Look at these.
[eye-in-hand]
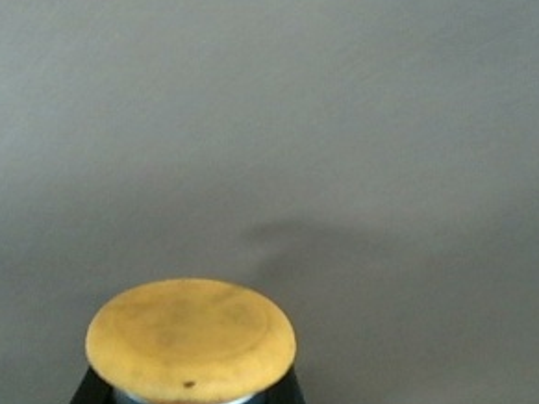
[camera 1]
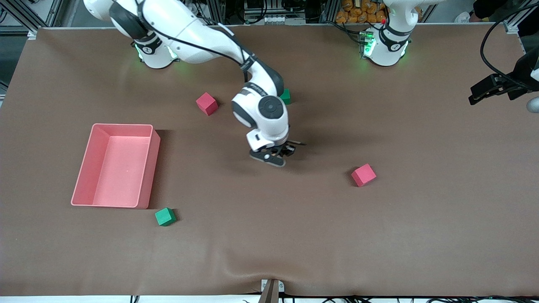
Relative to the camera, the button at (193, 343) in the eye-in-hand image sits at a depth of 0.14 m.
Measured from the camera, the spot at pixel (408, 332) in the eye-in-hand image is 0.20 m away.
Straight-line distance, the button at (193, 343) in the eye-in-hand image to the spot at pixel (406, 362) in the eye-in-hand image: 0.08 m.
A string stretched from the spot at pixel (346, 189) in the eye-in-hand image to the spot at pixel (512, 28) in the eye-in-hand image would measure 0.06 m.
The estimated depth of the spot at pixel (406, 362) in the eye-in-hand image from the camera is 0.20 m.
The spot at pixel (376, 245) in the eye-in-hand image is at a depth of 0.19 m.
